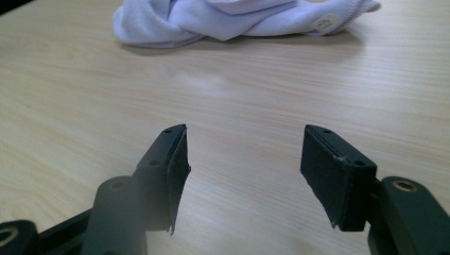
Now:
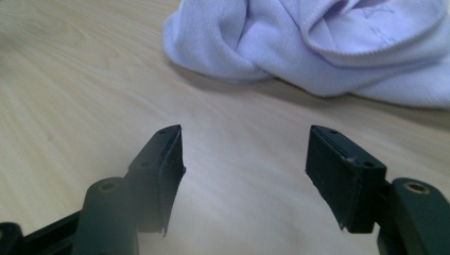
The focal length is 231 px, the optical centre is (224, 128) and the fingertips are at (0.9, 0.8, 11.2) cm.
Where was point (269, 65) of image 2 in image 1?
[189, 25]
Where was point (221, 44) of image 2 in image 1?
[153, 15]
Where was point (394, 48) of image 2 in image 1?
out of view
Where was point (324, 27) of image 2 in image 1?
out of view
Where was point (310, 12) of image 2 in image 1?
out of view
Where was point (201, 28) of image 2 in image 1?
[139, 8]
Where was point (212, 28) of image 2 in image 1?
[145, 5]
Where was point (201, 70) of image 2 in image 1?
[144, 40]
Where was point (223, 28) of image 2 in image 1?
[154, 5]
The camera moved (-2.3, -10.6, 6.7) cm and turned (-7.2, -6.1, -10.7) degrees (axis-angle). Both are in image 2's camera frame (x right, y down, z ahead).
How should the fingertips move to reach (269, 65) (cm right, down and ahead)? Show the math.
Same point in image 1: (189, 25)
Lens distortion: small
Without the rotation = (189, 25) rotated by (7.2, 6.1, 10.7) degrees = (236, -14)
Disparity in y = -14 - 65 = -79 px
Pixels from centre = -14 - 128 = -142 px
Depth = (focal length × move down - pixels from centre × move ahead) / disparity = (231 × (-10.6) - (-142) × 6.7) / (-79) = (-2448.6 - (-951.4)) / (-79) = -1497.2 / (-79) = 19.0 cm
Right of the camera = (x - centre x) × depth / focal length = (269 - 224) × 19.0 / 231 = 3.7 cm
Down from the camera = (y - centre y) × depth / focal length = (65 - 128) × 19.0 / 231 = -5.2 cm
From the fingertips = (right, down, depth) - fingertips = (3.7, -5.2, 19.0) - (0.9, 0.8, 11.2) = (2.8, -6.0, 7.8) cm
Would the fingertips close on that exact spot? no
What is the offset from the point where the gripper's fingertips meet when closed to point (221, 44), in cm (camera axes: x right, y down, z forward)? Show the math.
Same point in image 1: (153, 15)
Lens distortion: small
Without the rotation = (153, 15) rotated by (7.2, 6.1, 10.7) degrees = (201, -30)
Disparity in y = -30 - 44 = -74 px
Pixels from centre = -30 - 128 = -158 px
Depth = (focal length × move down - pixels from centre × move ahead) / disparity = (231 × (-10.6) - (-158) × 6.7) / (-74) = (-2448.6 - (-1058.6)) / (-74) = -1390 / (-74) = 18.8 cm
Right of the camera = (x - centre x) × depth / focal length = (221 - 224) × 18.8 / 231 = -0.2 cm
Down from the camera = (y - centre y) × depth / focal length = (44 - 128) × 18.8 / 231 = -6.8 cm
From the fingertips = (right, down, depth) - fingertips = (-0.2, -6.8, 18.8) - (0.9, 0.8, 11.2) = (-1.1, -7.6, 7.6) cm
Would the fingertips close on that exact spot? no
